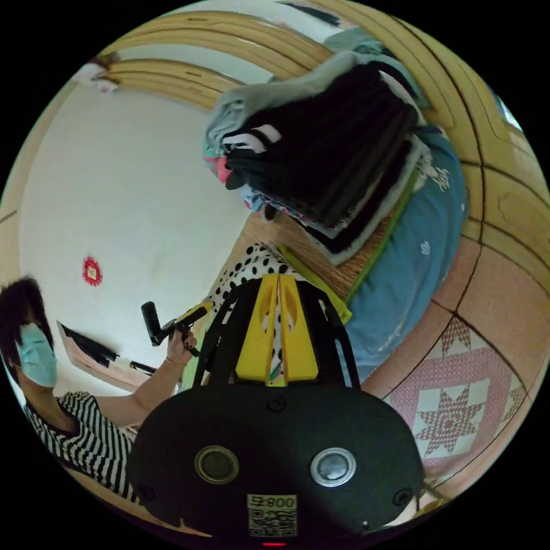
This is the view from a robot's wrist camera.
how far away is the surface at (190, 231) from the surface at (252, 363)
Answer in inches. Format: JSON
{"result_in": 44.8}
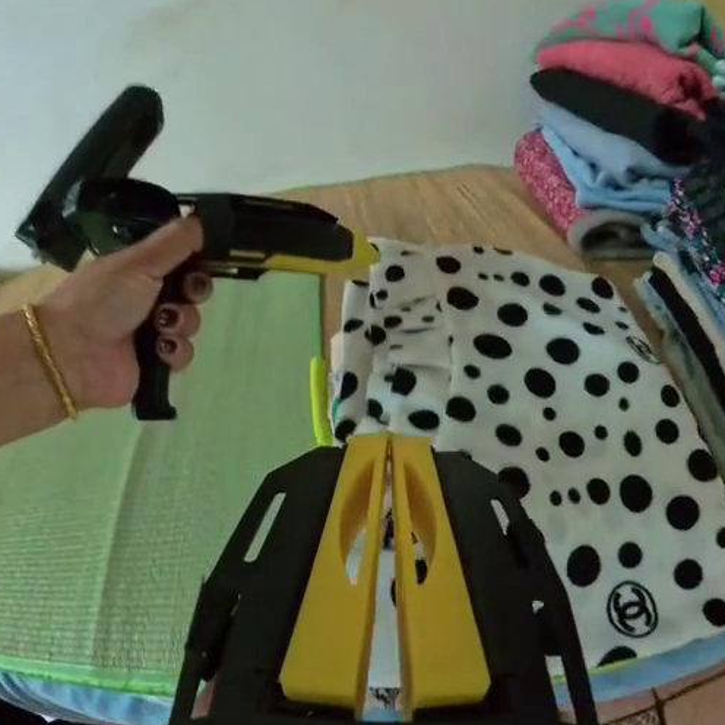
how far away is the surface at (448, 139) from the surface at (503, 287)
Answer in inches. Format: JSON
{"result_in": 28.2}
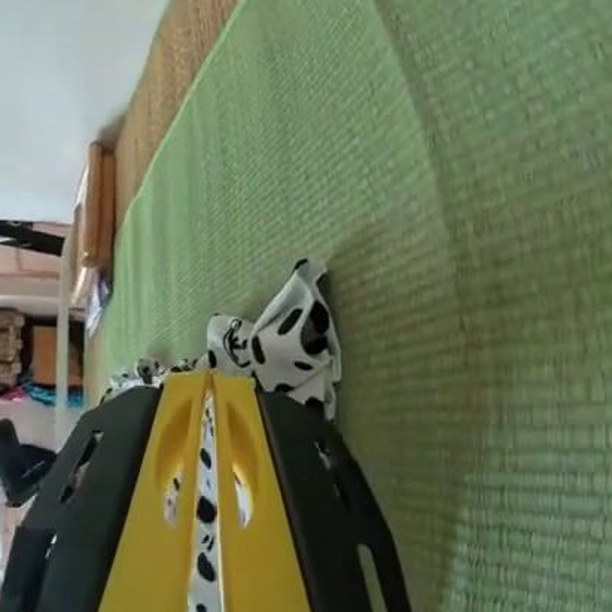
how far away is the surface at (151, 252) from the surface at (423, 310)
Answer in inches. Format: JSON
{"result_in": 22.3}
